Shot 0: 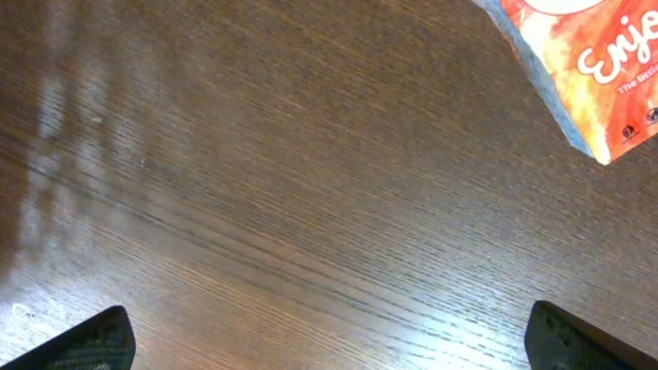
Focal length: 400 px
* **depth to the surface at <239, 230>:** 198mm
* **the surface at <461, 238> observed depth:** 181mm
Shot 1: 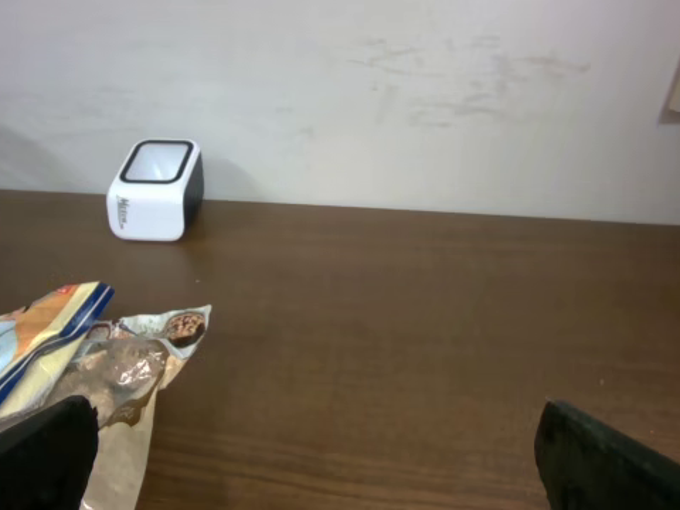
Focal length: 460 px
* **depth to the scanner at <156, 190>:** 504mm
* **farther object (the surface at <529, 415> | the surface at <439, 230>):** the surface at <439, 230>
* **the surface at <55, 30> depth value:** 554mm
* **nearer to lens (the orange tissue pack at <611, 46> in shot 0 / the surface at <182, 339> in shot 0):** the orange tissue pack at <611, 46> in shot 0
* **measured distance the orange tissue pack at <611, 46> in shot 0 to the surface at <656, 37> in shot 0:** 12mm
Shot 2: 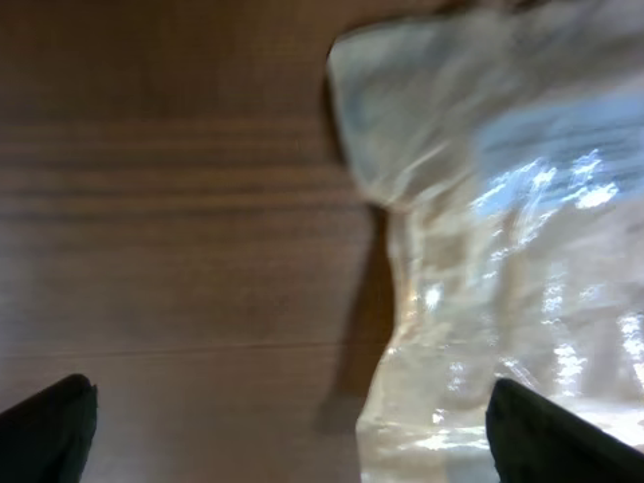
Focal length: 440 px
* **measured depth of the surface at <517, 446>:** 86mm
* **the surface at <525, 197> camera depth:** 182mm
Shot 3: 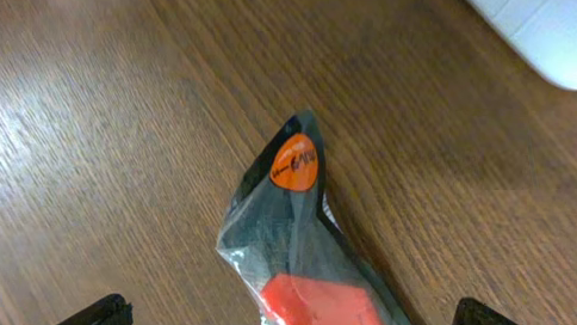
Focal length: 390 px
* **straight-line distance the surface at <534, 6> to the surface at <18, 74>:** 229mm
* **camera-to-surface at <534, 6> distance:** 134mm
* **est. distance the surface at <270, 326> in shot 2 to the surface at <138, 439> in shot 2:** 99mm
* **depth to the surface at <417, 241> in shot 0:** 185mm
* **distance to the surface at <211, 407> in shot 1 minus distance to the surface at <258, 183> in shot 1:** -319mm
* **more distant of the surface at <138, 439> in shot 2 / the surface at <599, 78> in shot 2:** the surface at <138, 439> in shot 2
